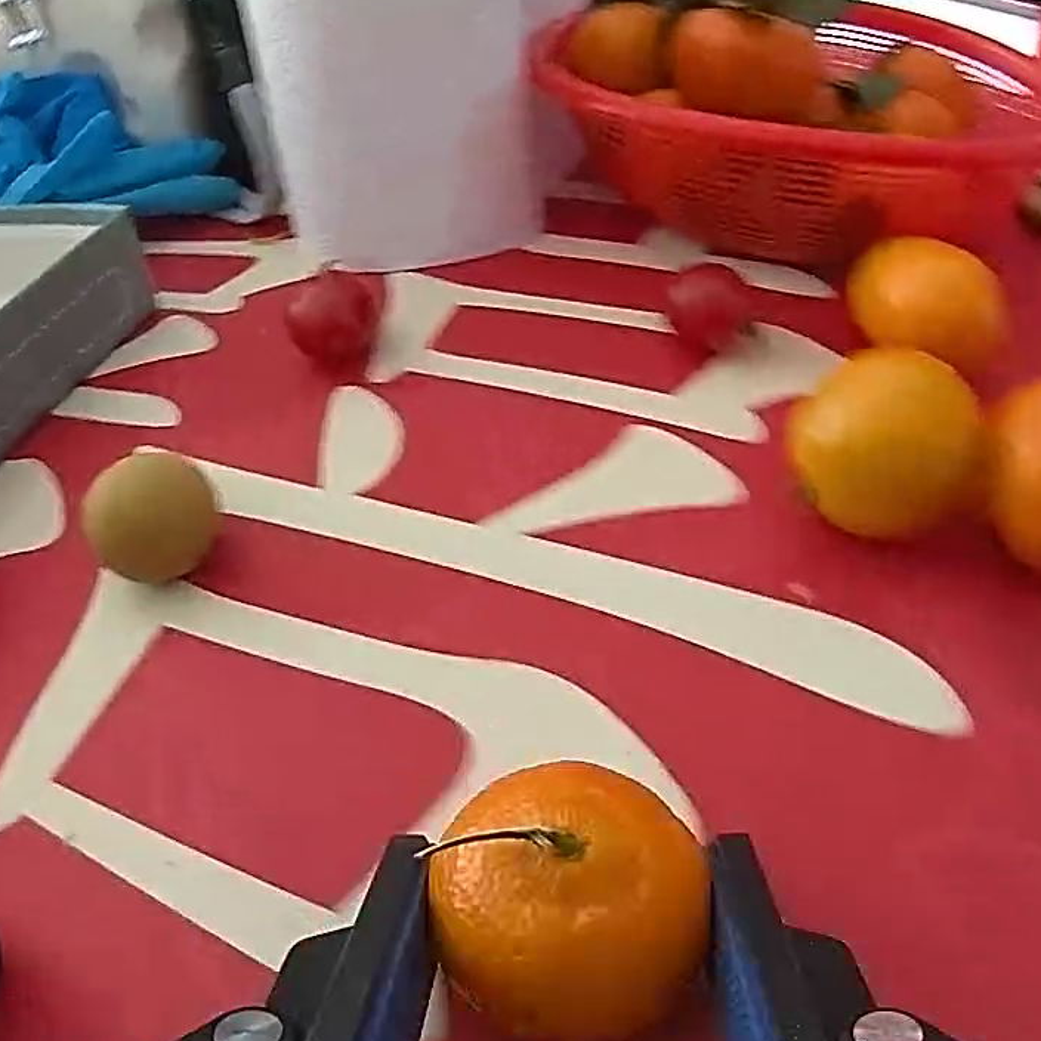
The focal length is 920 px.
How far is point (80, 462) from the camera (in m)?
0.202
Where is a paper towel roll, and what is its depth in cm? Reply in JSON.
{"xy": [392, 25], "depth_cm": 18.9}
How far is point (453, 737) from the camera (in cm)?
14.8
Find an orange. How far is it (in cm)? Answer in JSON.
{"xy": [572, 933], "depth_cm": 9.7}
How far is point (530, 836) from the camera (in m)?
0.100
